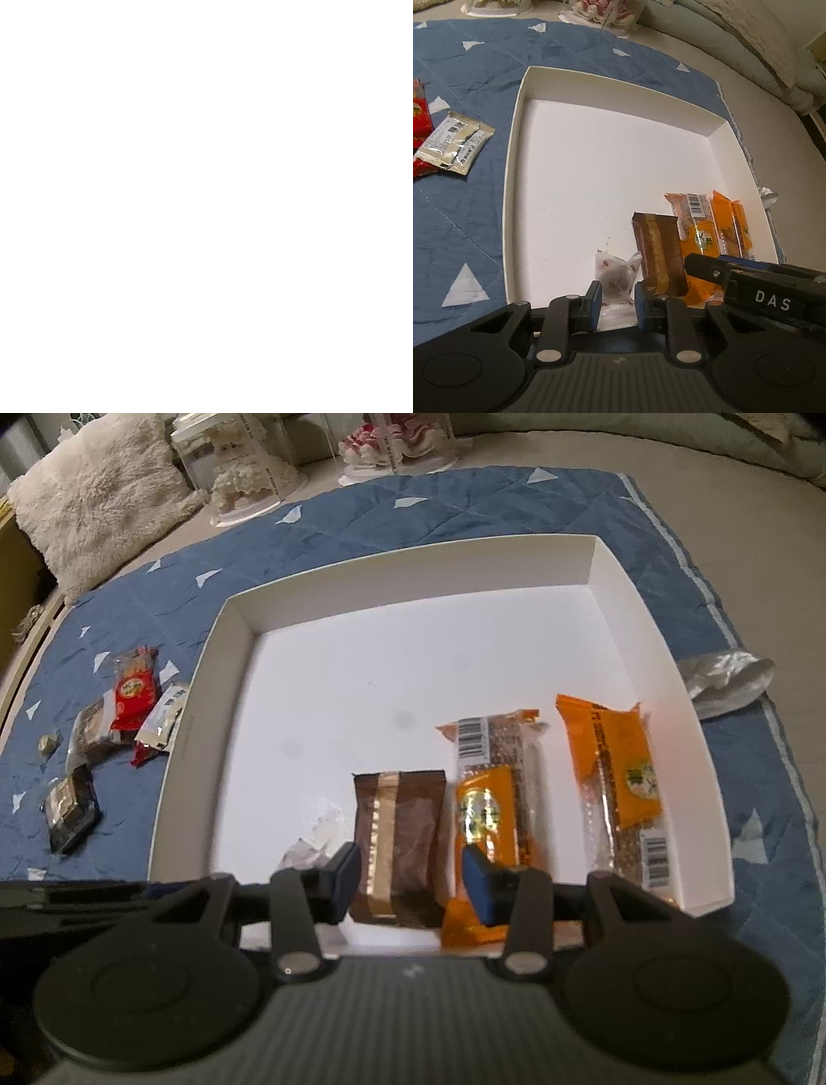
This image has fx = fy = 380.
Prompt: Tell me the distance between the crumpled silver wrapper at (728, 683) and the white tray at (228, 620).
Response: about 40.0 centimetres

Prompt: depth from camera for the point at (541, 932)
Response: about 6.5 centimetres

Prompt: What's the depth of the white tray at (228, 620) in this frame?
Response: about 28.6 centimetres

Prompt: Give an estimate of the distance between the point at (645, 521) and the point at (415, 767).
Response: about 37.7 centimetres

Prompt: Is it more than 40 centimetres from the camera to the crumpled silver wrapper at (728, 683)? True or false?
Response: false

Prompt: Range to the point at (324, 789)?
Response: about 24.0 centimetres

